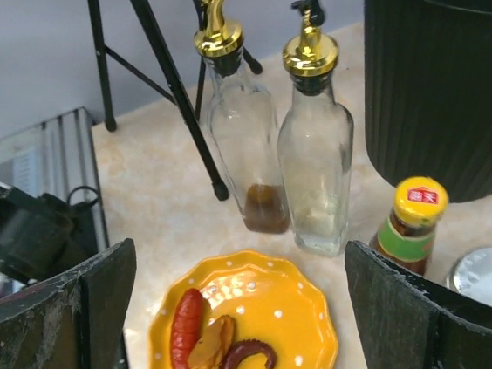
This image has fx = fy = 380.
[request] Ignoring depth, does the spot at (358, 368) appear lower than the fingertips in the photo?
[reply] Yes.
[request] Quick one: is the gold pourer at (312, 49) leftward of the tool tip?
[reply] No.
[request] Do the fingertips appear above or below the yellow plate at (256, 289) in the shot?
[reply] Above.
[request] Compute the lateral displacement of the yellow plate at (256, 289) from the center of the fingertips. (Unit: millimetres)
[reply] 11 millimetres right.
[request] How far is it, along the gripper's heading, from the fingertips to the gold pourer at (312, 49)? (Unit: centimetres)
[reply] 13.5 centimetres.
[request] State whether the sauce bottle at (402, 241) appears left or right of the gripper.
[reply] Right.
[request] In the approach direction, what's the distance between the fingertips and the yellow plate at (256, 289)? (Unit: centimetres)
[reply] 11.4 centimetres.
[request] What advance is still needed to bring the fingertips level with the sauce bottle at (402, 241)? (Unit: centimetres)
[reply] 7.1 centimetres.
